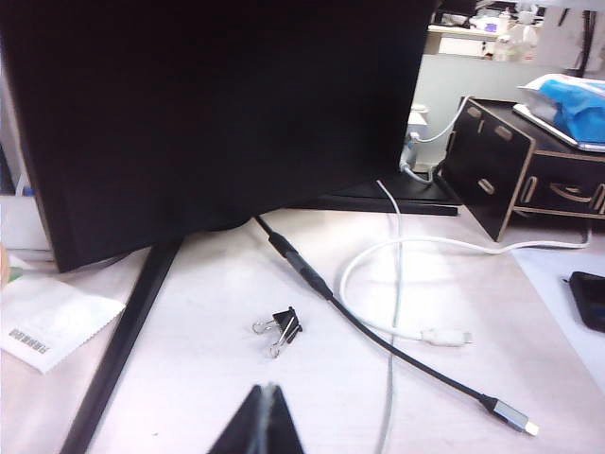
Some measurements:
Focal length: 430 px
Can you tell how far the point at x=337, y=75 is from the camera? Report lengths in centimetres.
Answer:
38.3 centimetres
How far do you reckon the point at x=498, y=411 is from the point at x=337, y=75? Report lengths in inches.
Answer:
11.5 inches
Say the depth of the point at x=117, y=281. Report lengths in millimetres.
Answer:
368 millimetres
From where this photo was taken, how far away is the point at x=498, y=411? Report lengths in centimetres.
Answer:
27.9 centimetres
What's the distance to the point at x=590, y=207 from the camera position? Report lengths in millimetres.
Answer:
473 millimetres
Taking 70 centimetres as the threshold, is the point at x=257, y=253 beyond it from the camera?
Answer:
No
